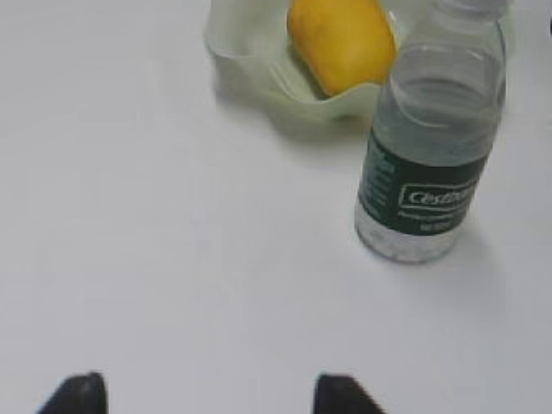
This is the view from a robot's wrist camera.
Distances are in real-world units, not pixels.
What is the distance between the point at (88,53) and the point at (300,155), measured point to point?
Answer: Approx. 18.1 centimetres.
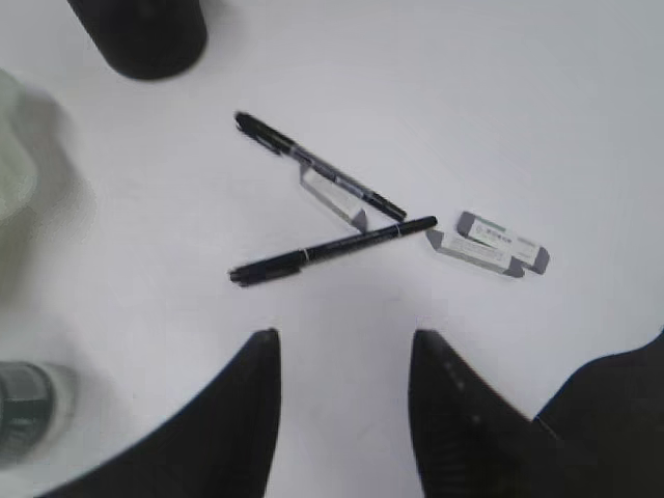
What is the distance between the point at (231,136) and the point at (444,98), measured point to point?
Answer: Approx. 15.5 centimetres.
